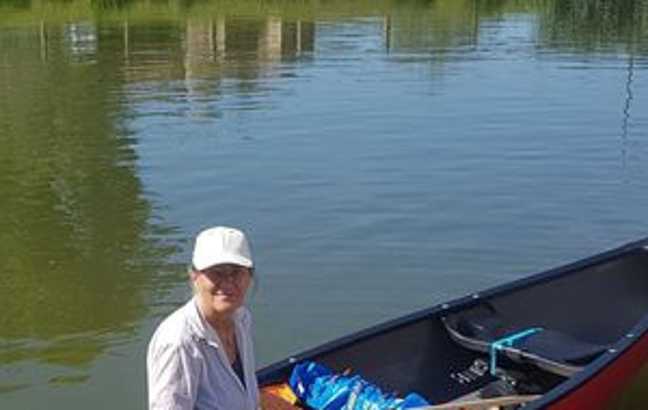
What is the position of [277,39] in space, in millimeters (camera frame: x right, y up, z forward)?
(-964, 3492, 24899)

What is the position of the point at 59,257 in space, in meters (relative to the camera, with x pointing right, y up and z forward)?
(-2.32, -0.47, 10.60)

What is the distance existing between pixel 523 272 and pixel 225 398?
17.8 ft

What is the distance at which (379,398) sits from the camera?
6.55 meters

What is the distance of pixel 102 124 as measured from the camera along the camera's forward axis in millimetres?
16315

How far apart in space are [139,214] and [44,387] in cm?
397

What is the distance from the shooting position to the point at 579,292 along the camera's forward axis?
26.4 feet

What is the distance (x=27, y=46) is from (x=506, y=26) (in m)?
10.6

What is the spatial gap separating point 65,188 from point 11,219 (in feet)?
3.99

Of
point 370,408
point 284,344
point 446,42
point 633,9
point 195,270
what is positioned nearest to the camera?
point 195,270

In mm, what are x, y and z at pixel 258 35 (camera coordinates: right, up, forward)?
(-1415, 3692, 25694)

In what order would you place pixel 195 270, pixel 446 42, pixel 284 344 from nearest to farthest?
1. pixel 195 270
2. pixel 284 344
3. pixel 446 42

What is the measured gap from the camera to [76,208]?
39.9ft

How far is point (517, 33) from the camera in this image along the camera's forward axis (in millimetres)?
25795

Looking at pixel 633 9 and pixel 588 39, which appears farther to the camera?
pixel 633 9

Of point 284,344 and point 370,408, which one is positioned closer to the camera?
point 370,408

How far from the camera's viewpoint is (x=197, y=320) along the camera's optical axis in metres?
4.73

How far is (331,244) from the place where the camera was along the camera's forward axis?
10.7 m

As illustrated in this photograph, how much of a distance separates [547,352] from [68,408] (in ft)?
10.2

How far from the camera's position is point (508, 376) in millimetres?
7145

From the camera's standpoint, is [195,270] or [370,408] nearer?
[195,270]

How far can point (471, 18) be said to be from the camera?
94.6 feet

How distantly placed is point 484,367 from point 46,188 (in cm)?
702
